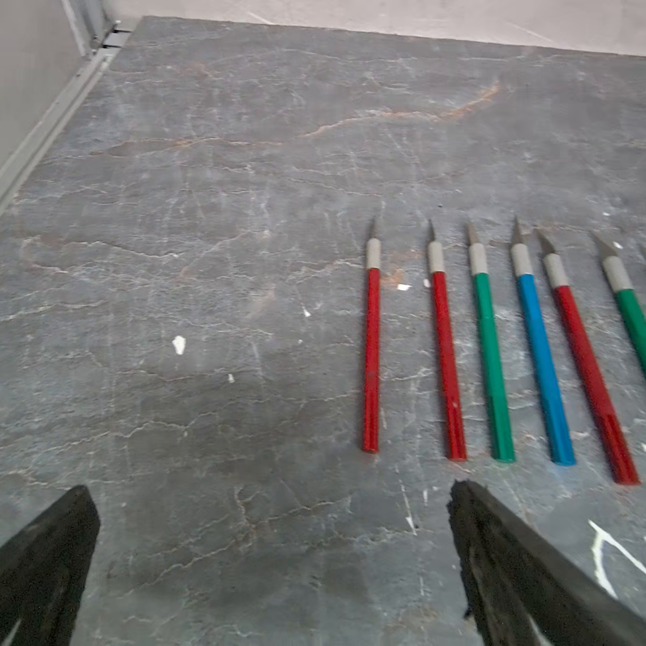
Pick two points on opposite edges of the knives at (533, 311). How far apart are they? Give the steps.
Real size ≈ 12.9 cm
Edge pixels: (516, 224), (564, 465)
Apparent size = √((564 - 516)² + (465 - 224)²) = 246 px
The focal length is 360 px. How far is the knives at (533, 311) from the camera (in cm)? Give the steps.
Depth = focal length · real size / apparent size = 360 · 12.9 / 246 = 18.9 cm
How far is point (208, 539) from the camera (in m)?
0.15
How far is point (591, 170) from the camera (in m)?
0.25
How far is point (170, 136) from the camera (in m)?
0.28
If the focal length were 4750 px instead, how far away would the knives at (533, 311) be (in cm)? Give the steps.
Depth = focal length · real size / apparent size = 4750 · 12.9 / 246 = 249.1 cm
